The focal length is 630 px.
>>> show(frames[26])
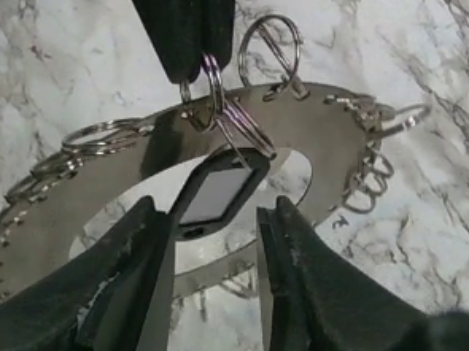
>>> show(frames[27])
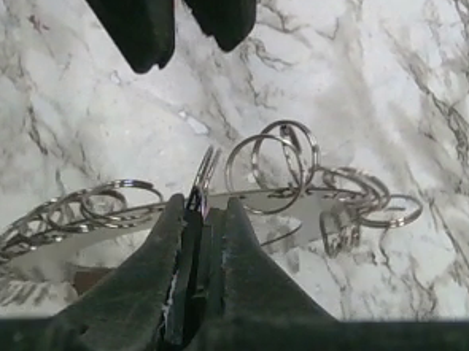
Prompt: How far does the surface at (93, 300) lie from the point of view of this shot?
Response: 8.6 cm

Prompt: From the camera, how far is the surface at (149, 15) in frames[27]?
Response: 11.4 cm

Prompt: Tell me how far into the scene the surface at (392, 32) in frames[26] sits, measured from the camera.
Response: 39.5 cm

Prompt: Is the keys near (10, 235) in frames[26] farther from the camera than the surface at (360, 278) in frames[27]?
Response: No

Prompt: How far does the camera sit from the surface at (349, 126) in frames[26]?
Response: 16.9 cm

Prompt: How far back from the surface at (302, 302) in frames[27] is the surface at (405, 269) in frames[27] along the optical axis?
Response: 24.4 cm

